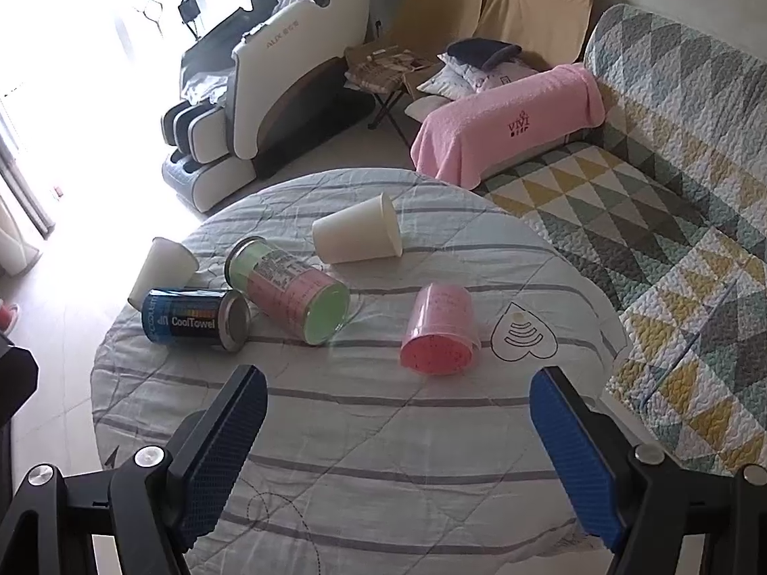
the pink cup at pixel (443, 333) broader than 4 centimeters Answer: Yep
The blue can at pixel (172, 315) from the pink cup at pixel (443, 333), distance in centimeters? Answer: That's roughly 27.6 centimeters.
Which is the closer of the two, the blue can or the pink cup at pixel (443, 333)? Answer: The pink cup is in front.
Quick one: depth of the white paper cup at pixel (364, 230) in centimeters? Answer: About 44.3 centimeters from the camera.
